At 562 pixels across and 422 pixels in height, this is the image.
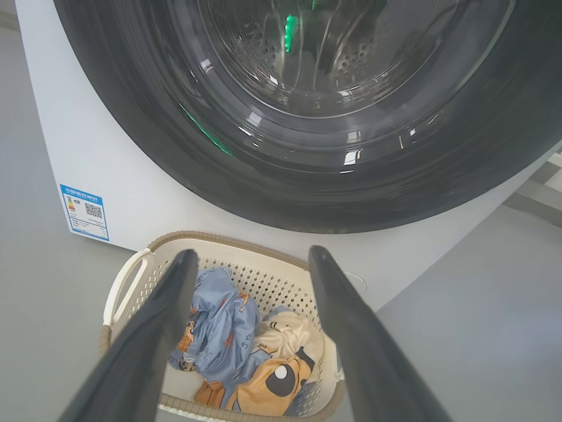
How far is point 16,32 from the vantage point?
891 mm

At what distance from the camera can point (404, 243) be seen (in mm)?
427

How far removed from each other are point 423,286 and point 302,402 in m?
0.48

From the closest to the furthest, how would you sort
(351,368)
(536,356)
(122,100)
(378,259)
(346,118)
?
(351,368) < (122,100) < (346,118) < (378,259) < (536,356)

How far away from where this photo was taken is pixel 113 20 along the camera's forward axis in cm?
24.4

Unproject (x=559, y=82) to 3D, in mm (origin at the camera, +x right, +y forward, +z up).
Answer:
(226, 238, 105)

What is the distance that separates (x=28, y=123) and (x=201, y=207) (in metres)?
0.59

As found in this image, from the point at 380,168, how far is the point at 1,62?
1126 mm

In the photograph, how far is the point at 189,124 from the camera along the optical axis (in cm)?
30.6

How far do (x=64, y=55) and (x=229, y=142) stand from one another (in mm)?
195

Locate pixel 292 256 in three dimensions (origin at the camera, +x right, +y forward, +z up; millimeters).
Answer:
(17, 464, -72)

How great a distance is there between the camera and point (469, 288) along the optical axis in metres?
0.78

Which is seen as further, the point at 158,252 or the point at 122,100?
the point at 158,252

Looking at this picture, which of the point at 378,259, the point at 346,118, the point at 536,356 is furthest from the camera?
the point at 536,356

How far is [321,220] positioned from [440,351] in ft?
1.47

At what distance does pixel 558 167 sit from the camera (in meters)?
1.34

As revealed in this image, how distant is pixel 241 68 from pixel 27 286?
44.7cm

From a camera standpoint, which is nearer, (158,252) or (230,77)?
(230,77)

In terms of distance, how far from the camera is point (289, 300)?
49.1 cm

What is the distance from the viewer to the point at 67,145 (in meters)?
0.35

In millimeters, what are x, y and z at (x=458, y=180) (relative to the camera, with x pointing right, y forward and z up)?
(180, 305, 31)

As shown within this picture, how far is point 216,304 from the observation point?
1.258 ft

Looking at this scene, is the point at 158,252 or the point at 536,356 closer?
the point at 158,252
